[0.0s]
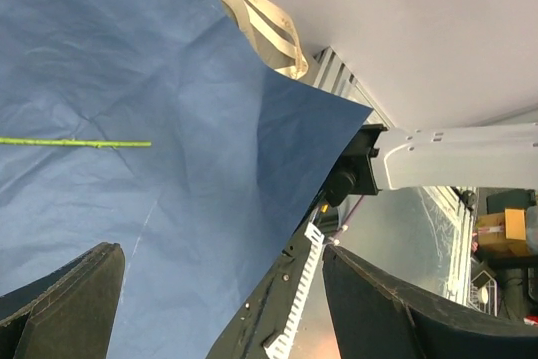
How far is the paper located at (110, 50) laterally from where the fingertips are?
That's 129 millimetres to the left.

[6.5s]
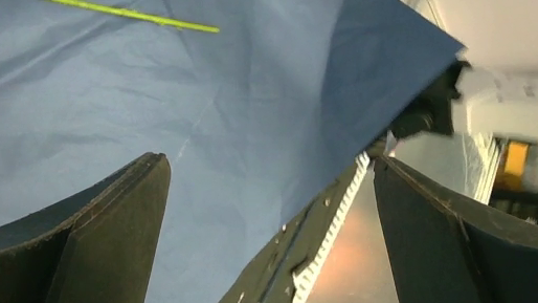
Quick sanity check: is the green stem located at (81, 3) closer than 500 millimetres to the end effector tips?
yes

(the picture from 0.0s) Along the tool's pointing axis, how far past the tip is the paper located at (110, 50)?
About 332 millimetres.

